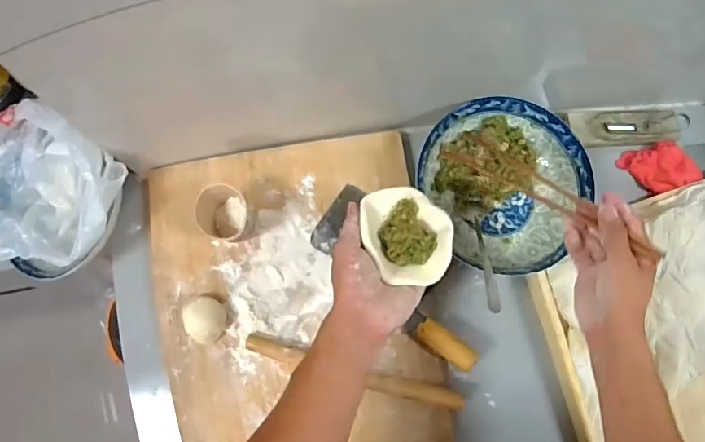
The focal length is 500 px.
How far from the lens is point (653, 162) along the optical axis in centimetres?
66.2

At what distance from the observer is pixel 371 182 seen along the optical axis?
65.5cm

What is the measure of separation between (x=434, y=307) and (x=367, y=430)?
0.599 ft

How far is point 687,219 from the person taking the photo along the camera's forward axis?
0.600m

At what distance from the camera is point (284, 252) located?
2.104 feet

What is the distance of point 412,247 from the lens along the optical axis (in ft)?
1.650

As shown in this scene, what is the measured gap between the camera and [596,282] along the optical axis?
1.428 feet

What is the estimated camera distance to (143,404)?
2.032 feet

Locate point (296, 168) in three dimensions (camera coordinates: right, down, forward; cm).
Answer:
(-7.5, -7.0, 66.6)

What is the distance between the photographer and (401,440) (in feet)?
1.942

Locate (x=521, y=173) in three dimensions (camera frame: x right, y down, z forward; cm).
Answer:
(21.8, -6.2, 62.2)

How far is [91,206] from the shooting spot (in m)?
0.566

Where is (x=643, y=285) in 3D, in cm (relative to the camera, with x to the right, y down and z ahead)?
(27.0, 6.1, 40.9)

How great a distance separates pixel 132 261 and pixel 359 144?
357 millimetres
